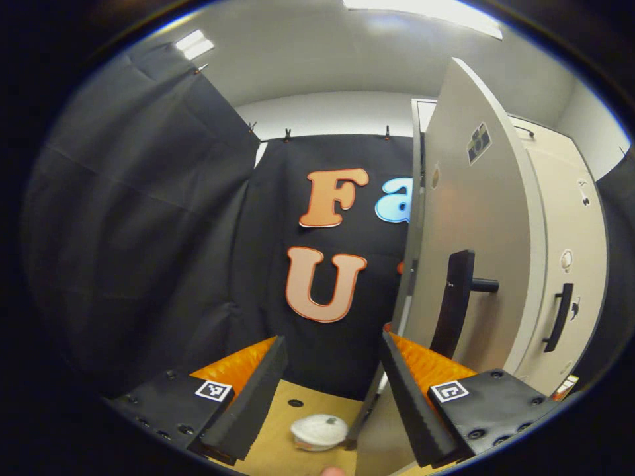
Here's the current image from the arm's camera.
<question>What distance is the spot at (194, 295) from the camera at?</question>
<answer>61.3 cm</answer>
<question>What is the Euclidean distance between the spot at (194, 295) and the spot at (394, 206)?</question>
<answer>80.9 cm</answer>
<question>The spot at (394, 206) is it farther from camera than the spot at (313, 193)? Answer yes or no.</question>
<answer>no</answer>
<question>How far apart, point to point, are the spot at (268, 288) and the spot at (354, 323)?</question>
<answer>38.4 cm</answer>
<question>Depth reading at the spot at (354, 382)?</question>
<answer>64.7 cm</answer>
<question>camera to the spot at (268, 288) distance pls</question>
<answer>84.7 cm</answer>
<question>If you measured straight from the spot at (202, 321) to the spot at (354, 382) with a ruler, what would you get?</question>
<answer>63.6 cm</answer>
